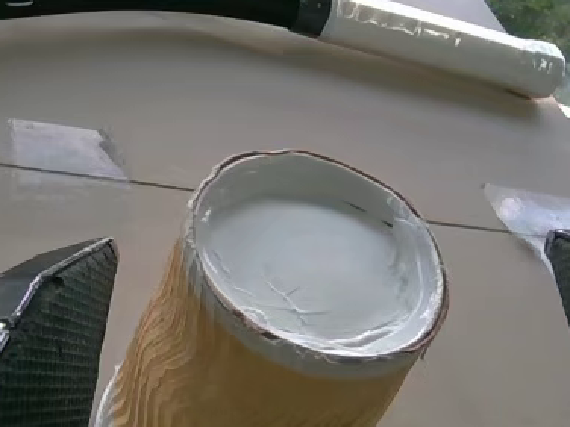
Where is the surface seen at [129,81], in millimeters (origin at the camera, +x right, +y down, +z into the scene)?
(-70, -60, 266)

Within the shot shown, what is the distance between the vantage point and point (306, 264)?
113 millimetres

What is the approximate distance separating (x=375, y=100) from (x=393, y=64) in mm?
49

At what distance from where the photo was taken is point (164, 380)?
11.7cm

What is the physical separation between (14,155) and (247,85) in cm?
12.1

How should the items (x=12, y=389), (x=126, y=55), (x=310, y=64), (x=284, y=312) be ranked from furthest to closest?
(x=310, y=64) → (x=126, y=55) → (x=284, y=312) → (x=12, y=389)

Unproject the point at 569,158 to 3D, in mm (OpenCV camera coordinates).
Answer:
(165, -32, 347)

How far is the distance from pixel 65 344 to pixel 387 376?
54 mm

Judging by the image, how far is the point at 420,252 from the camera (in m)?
0.119

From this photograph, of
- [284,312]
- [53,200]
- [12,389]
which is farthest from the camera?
[53,200]

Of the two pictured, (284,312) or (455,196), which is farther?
(455,196)

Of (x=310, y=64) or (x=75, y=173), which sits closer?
(x=75, y=173)

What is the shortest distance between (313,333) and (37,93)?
0.625 feet

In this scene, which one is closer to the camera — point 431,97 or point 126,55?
point 126,55

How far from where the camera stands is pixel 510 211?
0.290 m

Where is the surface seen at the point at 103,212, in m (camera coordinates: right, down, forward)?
(-0.064, 0.000, 0.211)

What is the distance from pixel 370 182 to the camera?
0.413 ft

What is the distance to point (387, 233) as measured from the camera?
0.408 feet

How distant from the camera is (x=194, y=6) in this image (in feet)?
0.953

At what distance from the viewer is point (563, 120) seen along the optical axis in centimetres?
37.8

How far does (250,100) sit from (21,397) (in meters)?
0.231

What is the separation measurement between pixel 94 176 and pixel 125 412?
112 millimetres

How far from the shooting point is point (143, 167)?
0.232 metres
